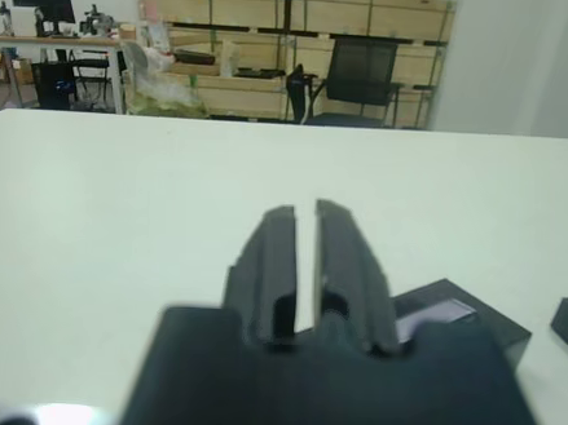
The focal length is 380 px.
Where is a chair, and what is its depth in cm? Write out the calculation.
Location: (344, 76)
Endpoints: (286, 82), (391, 82)
Size in pixels = 391 - 286 = 105 px
Actual size: about 66.4 cm
Distance = focal length * actual size / size in pixels = 380 * 66.4 / 105 = 240.3 cm
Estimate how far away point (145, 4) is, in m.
2.320
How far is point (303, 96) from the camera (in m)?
2.454
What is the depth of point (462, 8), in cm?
250.3
